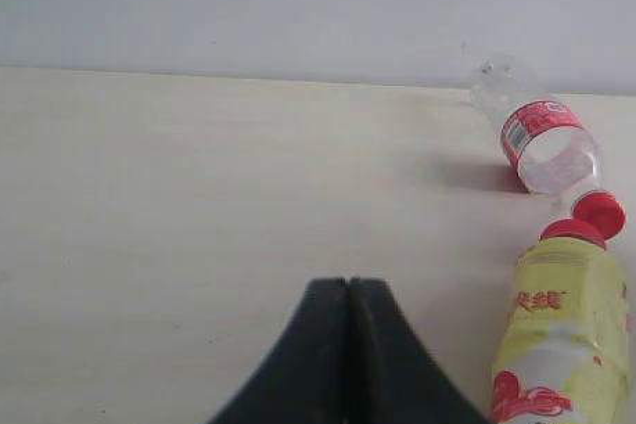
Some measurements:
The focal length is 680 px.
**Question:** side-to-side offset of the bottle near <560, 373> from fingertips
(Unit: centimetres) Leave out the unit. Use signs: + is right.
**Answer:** 9.2

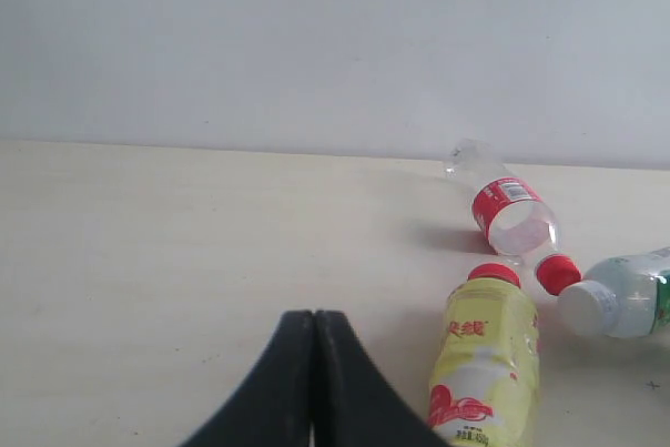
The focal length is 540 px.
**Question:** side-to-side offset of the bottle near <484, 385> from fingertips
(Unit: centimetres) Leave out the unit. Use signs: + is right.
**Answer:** 9.3

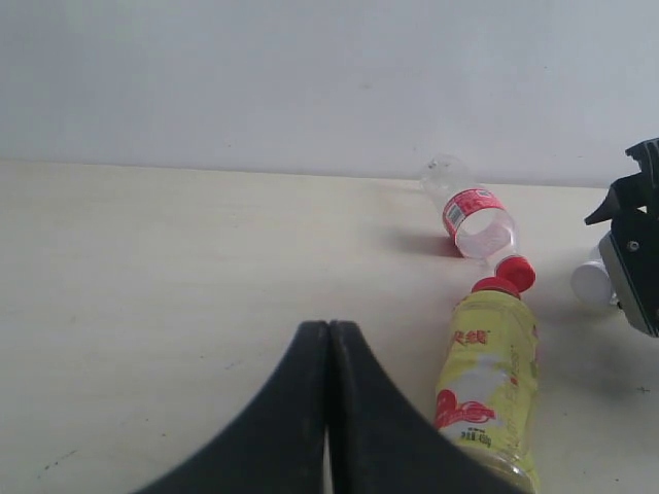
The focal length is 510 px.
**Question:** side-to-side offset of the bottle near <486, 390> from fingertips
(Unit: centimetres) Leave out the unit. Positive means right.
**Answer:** 9.3

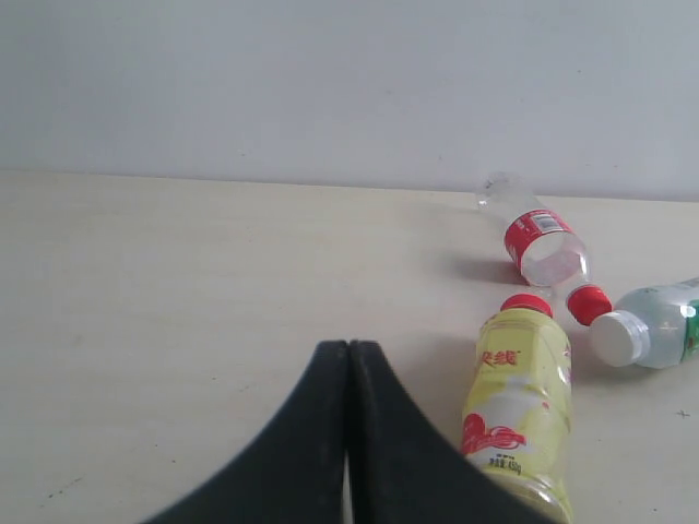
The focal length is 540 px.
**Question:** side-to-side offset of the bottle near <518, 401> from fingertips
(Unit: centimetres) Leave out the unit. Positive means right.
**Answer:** 9.6

